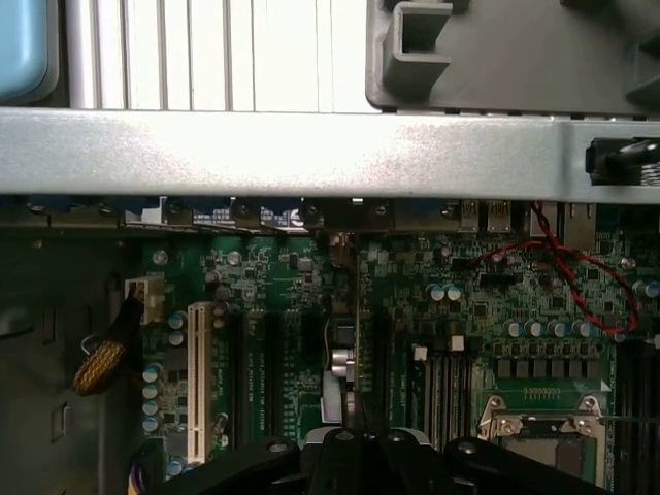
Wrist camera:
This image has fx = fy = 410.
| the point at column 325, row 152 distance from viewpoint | 8.0 cm |
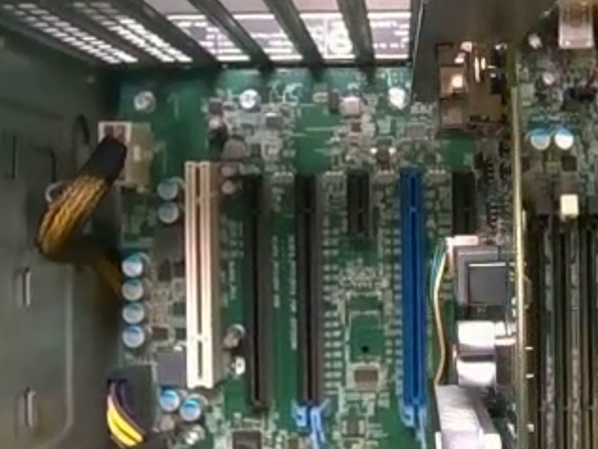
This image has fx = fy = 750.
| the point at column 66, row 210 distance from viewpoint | 24.0 cm |
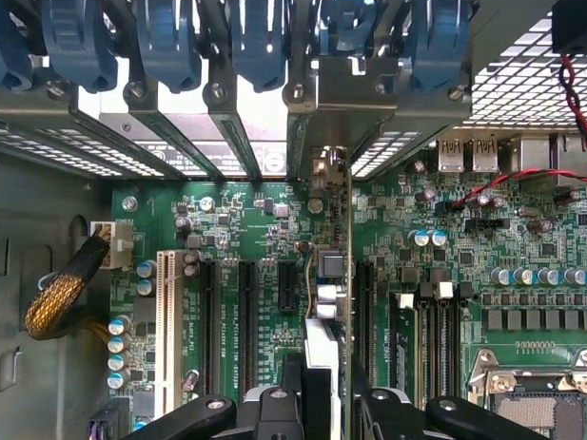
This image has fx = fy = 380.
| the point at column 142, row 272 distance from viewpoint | 19.5 cm |
